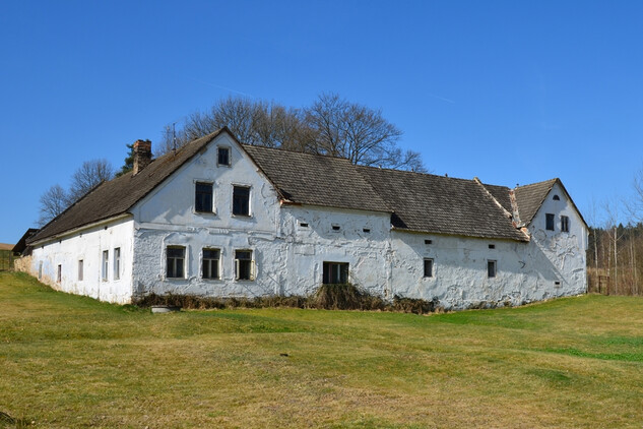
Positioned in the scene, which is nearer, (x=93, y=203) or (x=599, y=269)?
(x=93, y=203)

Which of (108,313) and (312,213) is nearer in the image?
(108,313)

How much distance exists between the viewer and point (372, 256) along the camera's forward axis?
1379 inches

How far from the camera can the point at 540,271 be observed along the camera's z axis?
39969 mm

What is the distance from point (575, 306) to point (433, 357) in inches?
805

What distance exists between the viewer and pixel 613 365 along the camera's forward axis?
18281 millimetres

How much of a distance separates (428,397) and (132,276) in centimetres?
1767

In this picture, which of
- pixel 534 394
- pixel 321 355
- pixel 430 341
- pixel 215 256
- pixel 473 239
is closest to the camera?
pixel 534 394

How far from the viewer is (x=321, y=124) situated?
193ft

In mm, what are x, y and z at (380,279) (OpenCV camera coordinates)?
(2675, 2929, 35094)

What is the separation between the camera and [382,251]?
3531 cm

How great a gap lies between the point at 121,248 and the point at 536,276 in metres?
21.1

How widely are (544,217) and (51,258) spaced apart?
25850mm

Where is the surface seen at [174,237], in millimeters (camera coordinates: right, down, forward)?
(-5842, 906, 30656)

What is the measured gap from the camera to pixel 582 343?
2350 centimetres

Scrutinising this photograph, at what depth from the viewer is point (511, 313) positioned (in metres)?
35.4

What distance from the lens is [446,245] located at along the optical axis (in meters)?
37.2

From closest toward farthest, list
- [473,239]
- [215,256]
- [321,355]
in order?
[321,355], [215,256], [473,239]

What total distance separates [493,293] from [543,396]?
23885 millimetres

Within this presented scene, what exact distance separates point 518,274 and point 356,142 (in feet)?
71.3

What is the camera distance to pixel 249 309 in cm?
3125

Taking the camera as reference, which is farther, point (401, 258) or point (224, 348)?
point (401, 258)

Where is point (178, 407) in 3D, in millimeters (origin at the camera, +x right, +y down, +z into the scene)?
(-2416, 3247, 13039)
